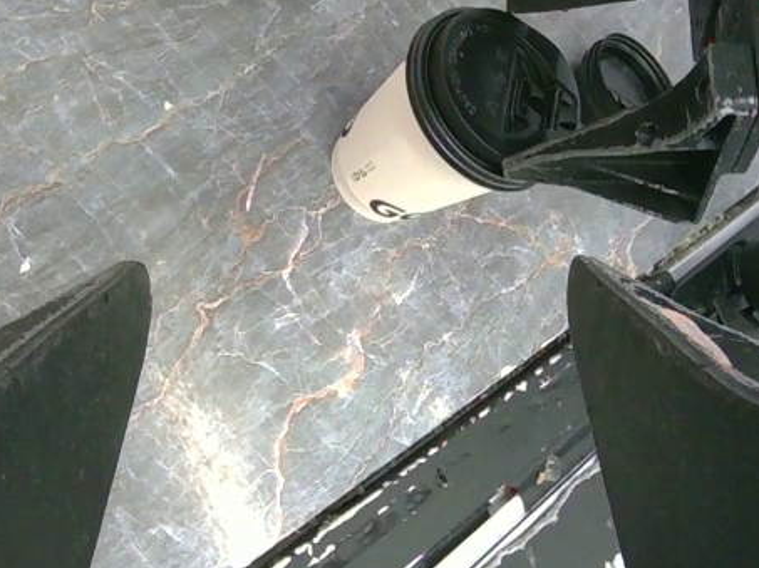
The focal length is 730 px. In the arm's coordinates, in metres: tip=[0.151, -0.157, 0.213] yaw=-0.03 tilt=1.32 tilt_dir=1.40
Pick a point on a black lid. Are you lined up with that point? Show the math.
Black lid: pixel (493, 76)
Where the gripper would land if lowered vertically: (129, 393)
Offset right in the picture ≈ 0.119 m
Offset up in the picture ≈ 0.132 m
Picture right, in the arm's axes = (cos(yaw), sin(yaw)) = (cos(-0.03), sin(-0.03)) = (1.000, -0.030)
Picture up, in the arm's axes = (-sin(yaw), cos(yaw)) = (0.030, 1.000)
Move = offset right × picture right + offset up × picture up = 0.119 × (1.000, -0.030) + 0.132 × (0.030, 1.000) = (0.123, 0.128) m
New position = tip + move = (0.151, -0.157) + (0.123, 0.128) = (0.274, -0.029) m
Distance to move = √(0.123² + 0.128²) = 0.178 m
Lined up (within 0.02 m)? 0.178 ≥ 0.02, so no
